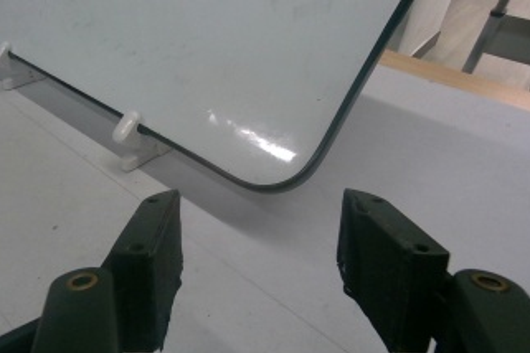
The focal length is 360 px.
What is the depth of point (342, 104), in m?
0.182
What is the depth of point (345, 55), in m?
0.186
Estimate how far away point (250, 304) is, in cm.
17.6
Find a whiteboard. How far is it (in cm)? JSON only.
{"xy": [238, 73], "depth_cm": 20.9}
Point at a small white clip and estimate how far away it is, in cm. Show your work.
Position in the image: (147, 145)
Edges: (123, 116), (146, 160)
Span in pixels = sqrt((146 - 123)^2 + (160 - 116)^2) = 50 px
Physical span: about 3.5 cm
Depth = focal length * physical span / span in pixels = 360 * 3.5 / 50 = 25.2 cm
